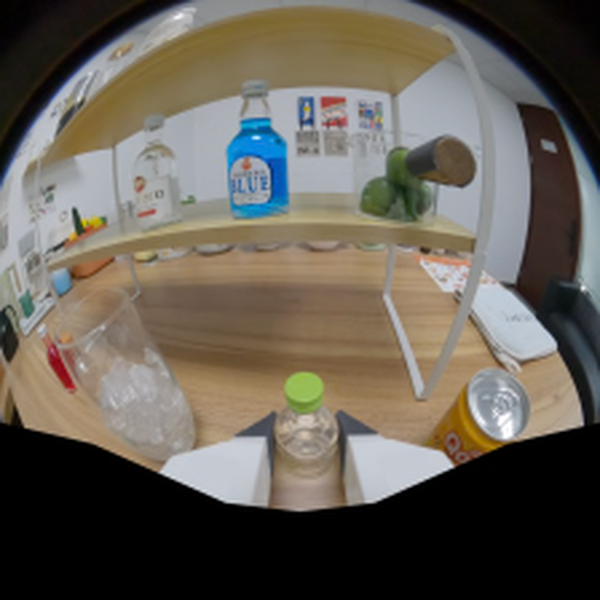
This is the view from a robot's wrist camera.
**Range to the surface at (405, 427) (centimeters)? Just the number.**
16.9

**I want to know how far the surface at (202, 349) is from the camera. In centimeters, please. Just the number.**
26.5

**Camera-to-surface at (336, 154) range (centimeters)? Just the number.**
156.2

**What's the camera depth reading for the surface at (108, 295) (centimeters)? Just the number.**
11.3

**Estimate depth: the surface at (234, 263). In centimeters, please. Just the number.**
50.7

**Work out how far the surface at (298, 317) is from the camera's viewpoint. In centimeters, please. Just the number.**
32.2

